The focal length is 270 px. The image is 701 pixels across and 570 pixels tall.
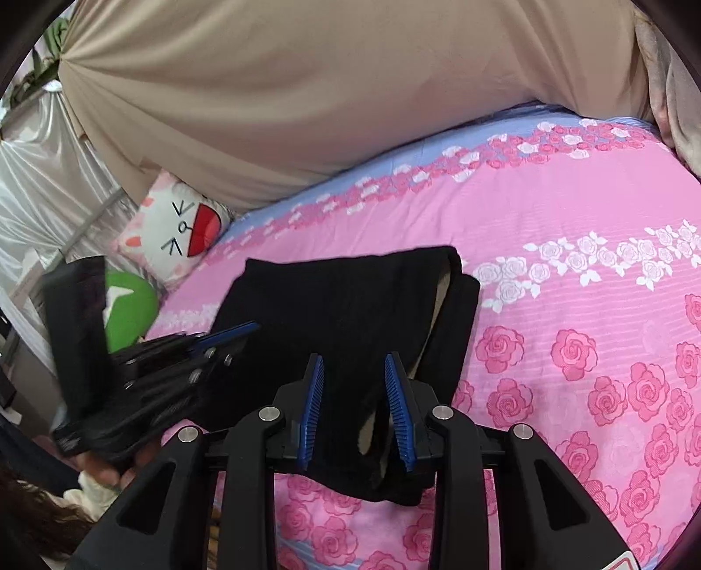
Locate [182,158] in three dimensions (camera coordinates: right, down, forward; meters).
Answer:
(-0.532, -0.424, 0.642)

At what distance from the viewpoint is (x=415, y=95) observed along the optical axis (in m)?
0.379

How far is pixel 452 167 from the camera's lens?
395 mm

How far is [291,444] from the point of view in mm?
69

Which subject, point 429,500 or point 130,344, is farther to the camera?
point 130,344

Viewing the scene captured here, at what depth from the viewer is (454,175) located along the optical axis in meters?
0.375

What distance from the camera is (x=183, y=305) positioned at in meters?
0.641

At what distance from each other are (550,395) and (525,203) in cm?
22.3

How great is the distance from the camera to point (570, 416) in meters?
0.113

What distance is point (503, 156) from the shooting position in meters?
0.340

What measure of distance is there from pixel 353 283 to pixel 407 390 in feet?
0.450

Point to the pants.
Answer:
[351, 316]

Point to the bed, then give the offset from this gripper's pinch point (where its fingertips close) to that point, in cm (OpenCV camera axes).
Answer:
(570, 272), offset (18.2, -5.5, 4.6)

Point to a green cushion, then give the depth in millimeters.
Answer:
[129, 307], 654 millimeters

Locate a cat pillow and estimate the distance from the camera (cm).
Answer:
(175,228), 76.2 cm

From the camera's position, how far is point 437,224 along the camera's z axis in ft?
1.032

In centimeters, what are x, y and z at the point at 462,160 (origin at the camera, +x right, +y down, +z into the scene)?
(18.3, -22.5, 39.2)

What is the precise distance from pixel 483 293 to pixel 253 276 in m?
0.267

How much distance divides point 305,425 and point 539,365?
15.9 cm

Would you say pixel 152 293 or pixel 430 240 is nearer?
pixel 430 240

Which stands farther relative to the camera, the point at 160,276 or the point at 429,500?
the point at 160,276
